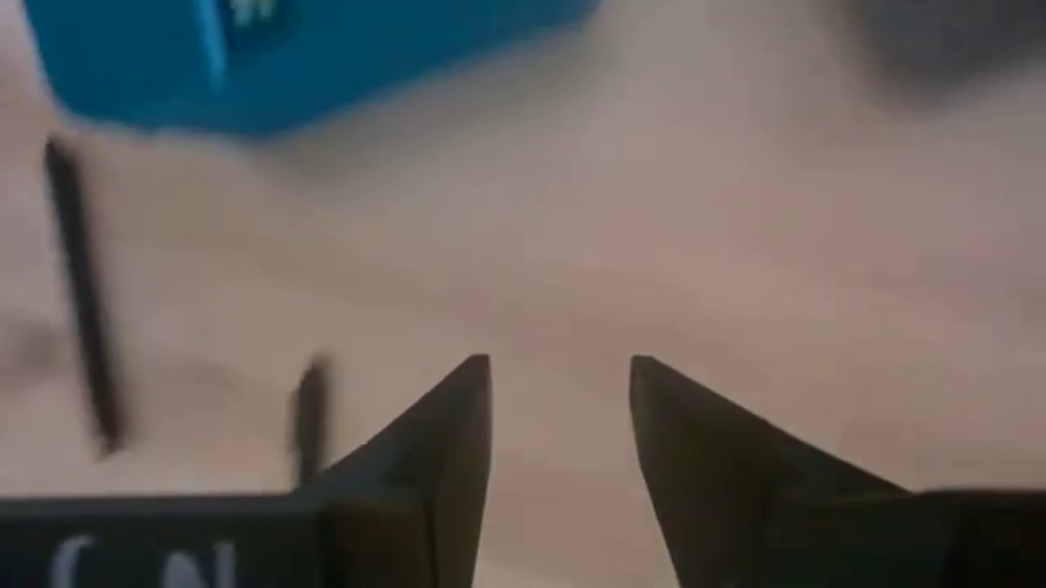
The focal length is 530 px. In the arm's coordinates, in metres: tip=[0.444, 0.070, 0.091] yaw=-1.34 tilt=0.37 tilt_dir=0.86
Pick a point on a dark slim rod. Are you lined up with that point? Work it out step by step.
Dark slim rod: pixel (59, 164)
Where the gripper would land: (604, 323)
Error right in the picture ~ -0.245 m
Error up in the picture ~ 0.067 m
Picture right, in the arm's axes = (cos(yaw), sin(yaw)) = (cos(-1.34), sin(-1.34)) = (0.229, -0.973)
Picture up, in the arm's axes = (-sin(yaw), cos(yaw)) = (0.973, 0.229)
Move = error right * picture right + error up * picture up = -0.245 * (0.229, -0.973) + 0.067 * (0.973, 0.229) = (0.009, 0.254) m
New position = tip + move = (0.444, 0.070) + (0.009, 0.254) = (0.453, 0.324) m
Length of the move = sqrt(0.009**2 + 0.254**2) = 0.254 m
Lined up (within 0.02 m)? 0.254 >= 0.02, so no
